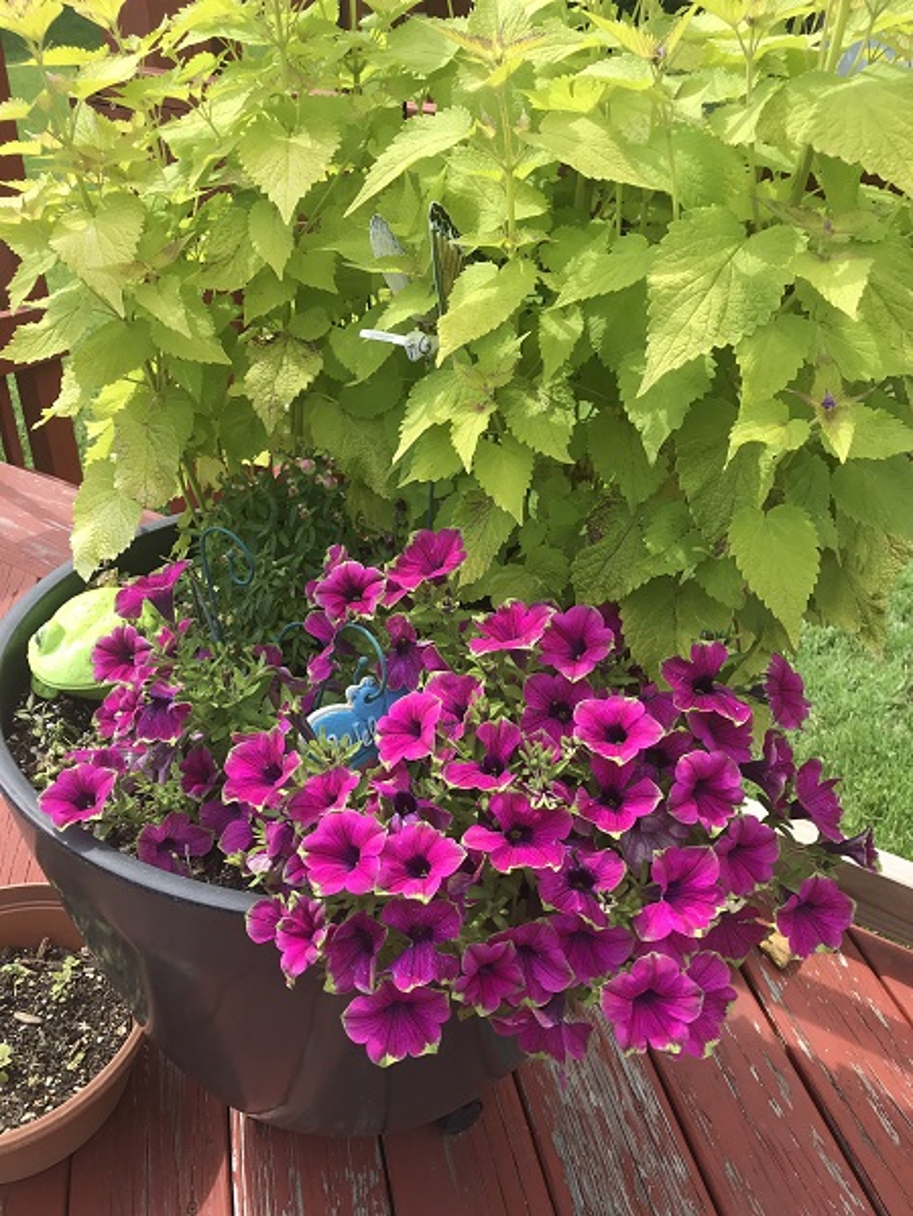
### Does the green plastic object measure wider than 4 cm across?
Yes

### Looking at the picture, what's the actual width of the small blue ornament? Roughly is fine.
About 5 cm.

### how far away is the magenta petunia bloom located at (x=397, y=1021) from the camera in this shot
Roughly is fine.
Looks like 104 cm.

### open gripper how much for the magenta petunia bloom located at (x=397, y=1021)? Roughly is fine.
Somewhere near 6 cm.

